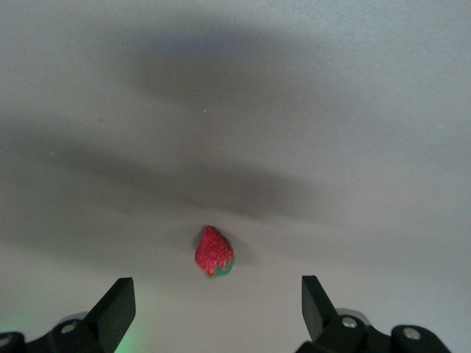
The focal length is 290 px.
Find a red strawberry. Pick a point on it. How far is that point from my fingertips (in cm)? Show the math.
Where the fingertips would meet: pixel (218, 281), depth ≈ 16.4 cm
Red strawberry: pixel (215, 254), depth ≈ 22.4 cm
Forward = object depth - fingertip depth = 22.4 - 16.4 = 6.0 cm
Right of the fingertips ≈ -0.7 cm
Down from the fingertips ≈ 0.1 cm
Distance = √(forward² + right² + down²) = √(6.0² + (-0.7)² + 0.1²) = 6.0 cm
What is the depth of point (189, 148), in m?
0.194
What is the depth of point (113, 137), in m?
0.195
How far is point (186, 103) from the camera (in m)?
0.177
